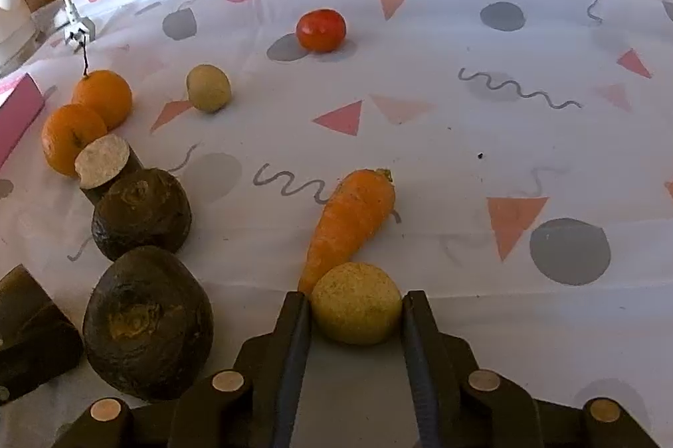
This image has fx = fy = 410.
If y grows downward from the top of the photo, does the carrot have a smaller y than the small yellow fruit at (354, 298)?
Answer: yes
In a list sorted by increasing x-coordinate, would an object exactly at the image centre come before or after the patterned cloth at (646, 196)?
Answer: before
